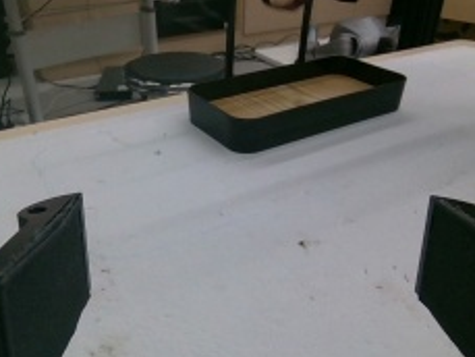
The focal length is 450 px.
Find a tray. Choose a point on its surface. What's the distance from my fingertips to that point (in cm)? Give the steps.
Where the fingertips would meet: at (248, 229), depth ≈ 11.4 cm
Tray: at (266, 121), depth ≈ 36.4 cm
Ahead = object depth - fingertip depth = 36.4 - 11.4 = 25.0 cm
Right of the fingertips ≈ 3.6 cm
Down from the fingertips ≈ -7.0 cm
Distance = sqrt(ahead^2 + right^2 + down^2) = sqrt(25.0^2 + 3.6^2 + (-7.0)^2) = 26.2 cm
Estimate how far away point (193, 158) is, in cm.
36.5
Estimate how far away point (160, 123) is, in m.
0.427
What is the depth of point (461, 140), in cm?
38.5
